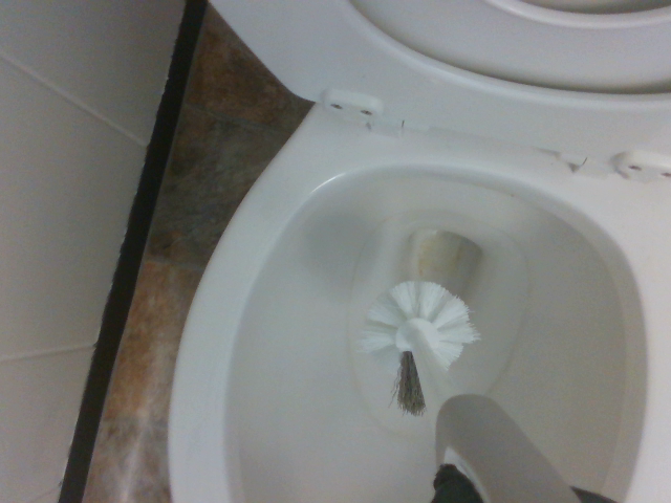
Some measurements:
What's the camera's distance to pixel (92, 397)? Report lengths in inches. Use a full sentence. The camera sees pixel (92, 397) at a depth of 31.5in.
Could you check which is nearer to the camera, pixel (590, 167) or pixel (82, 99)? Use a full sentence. For pixel (590, 167) versus pixel (82, 99), closer to the camera is pixel (590, 167).
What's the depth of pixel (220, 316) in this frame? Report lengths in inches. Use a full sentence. Pixel (220, 316) sits 17.6in from the camera.
